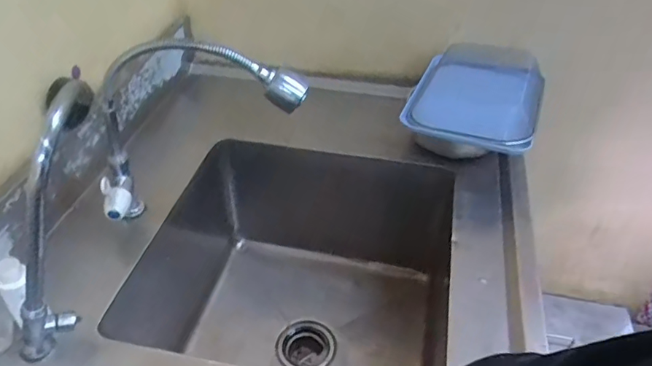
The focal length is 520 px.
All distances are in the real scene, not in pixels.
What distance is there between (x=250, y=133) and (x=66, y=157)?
0.455m

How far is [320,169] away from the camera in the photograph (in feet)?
3.344

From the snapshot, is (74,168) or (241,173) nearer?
(74,168)

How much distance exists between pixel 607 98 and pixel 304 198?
0.591m

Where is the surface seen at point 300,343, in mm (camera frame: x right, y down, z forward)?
(-50, 319, 1023)

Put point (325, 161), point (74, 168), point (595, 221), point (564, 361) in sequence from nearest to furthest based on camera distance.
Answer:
point (564, 361)
point (74, 168)
point (325, 161)
point (595, 221)

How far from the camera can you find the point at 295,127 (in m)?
1.109

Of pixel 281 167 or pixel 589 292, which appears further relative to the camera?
pixel 589 292

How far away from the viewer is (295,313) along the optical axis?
1.070m

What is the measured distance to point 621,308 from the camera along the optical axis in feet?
4.571

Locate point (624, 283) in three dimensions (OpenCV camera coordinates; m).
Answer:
(0.782, 0.265, 1.354)

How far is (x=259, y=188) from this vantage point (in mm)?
1089

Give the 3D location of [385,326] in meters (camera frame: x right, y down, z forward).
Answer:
(0.118, 0.284, 1.023)

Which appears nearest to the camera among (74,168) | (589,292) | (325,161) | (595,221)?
(74,168)

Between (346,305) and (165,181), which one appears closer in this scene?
(346,305)

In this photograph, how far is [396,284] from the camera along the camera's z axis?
1.082 metres

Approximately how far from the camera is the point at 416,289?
107.8 centimetres

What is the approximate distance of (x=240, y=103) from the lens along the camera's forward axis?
1165mm

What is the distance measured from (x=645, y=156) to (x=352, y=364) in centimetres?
72.0

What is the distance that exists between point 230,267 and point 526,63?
0.748m

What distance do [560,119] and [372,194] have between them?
0.373 metres

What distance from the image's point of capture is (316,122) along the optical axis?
1.109 metres

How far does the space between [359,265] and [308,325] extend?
17.8 centimetres
